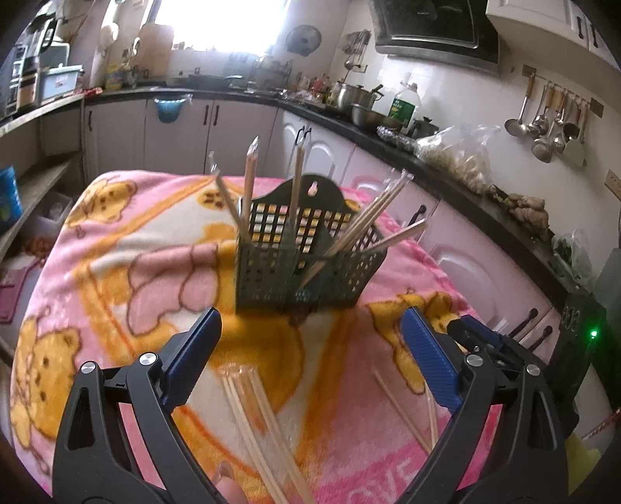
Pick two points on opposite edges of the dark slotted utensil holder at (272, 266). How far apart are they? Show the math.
True size ≈ 17.7 cm
Edge pixels: (309, 311), (314, 174)
Size in pixels = √((314 − 309)² + (311 − 174)²) = 137 px
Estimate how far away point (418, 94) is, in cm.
106.7
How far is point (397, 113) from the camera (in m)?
1.05
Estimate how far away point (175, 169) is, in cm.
128.9
